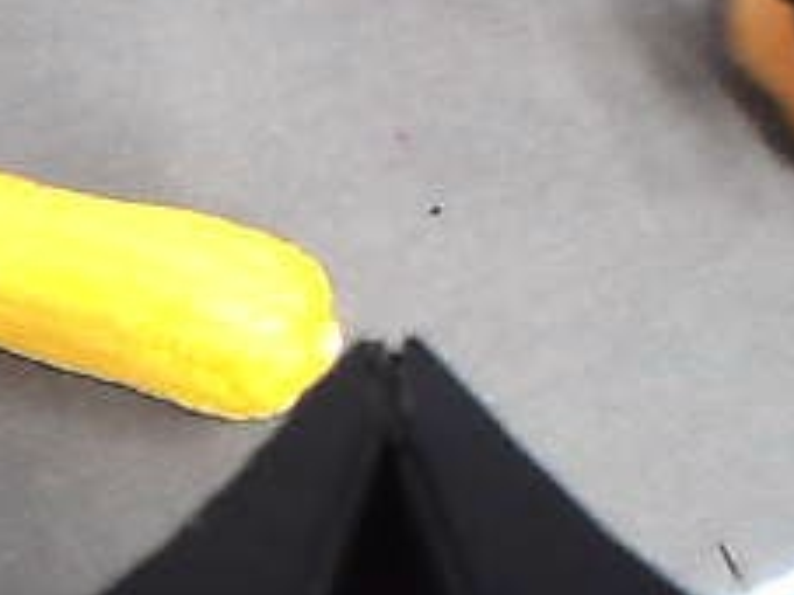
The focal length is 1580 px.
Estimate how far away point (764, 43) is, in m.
0.441
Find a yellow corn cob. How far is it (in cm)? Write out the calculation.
Location: (187, 306)
Opposite edges: (49, 361), (100, 197)
Size in the image = √((100 - 49)² + (361 - 197)²) = 172 px
Physical size ≈ 4.0 cm
Depth = focal length · physical size / size in the image = 1580 · 4.0 / 172 = 36.7 cm
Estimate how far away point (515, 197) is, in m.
0.436
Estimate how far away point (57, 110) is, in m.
0.442
